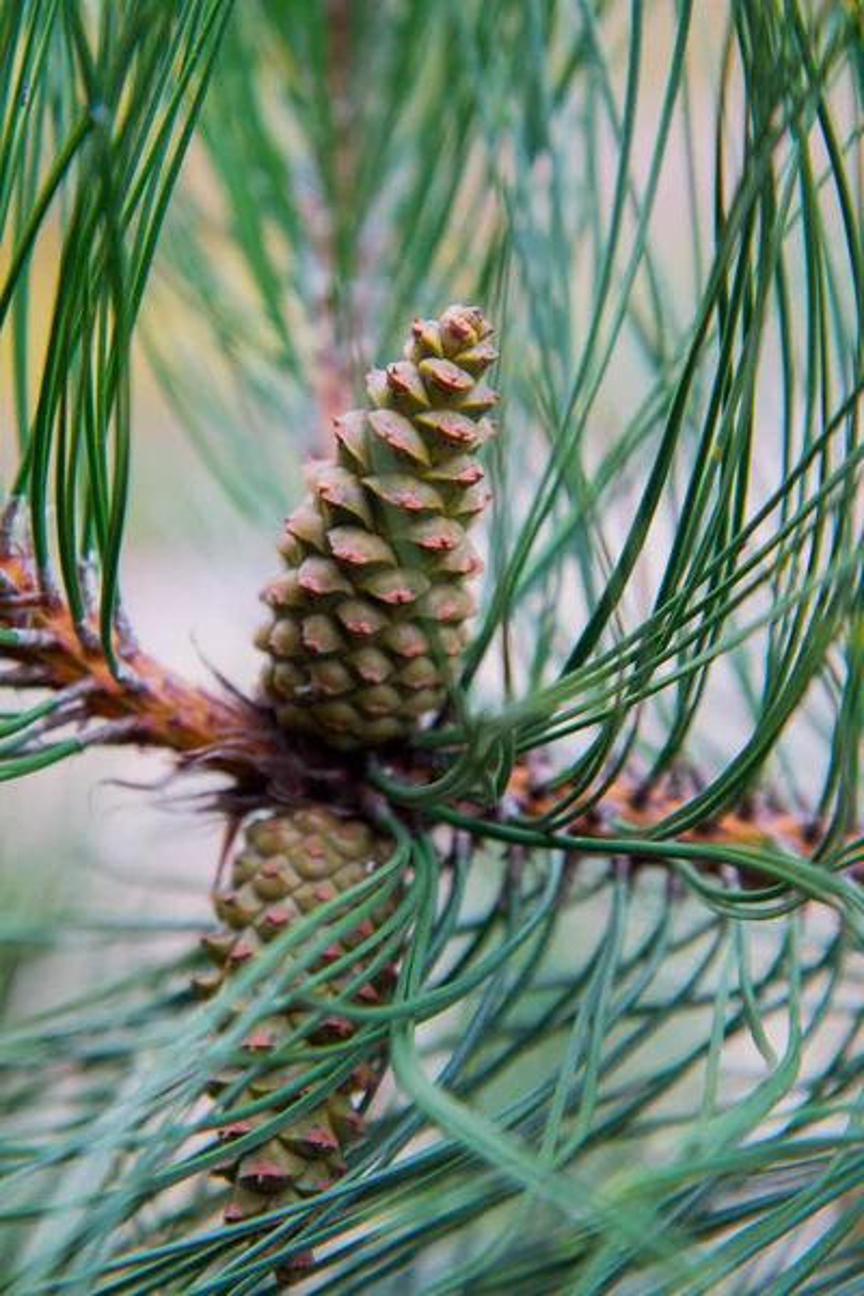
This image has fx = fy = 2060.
i need the depth for the small emerging cone at (247, 929)
In centimeters, please.
Estimated at 27.4 cm.
Determine the physical width of the small emerging cone at (247, 929). In centimeters, please.
Something like 2.5 cm.
How long does the small emerging cone at (247, 929) measure from end to end? In centimeters, please.
Around 6.2 cm long.
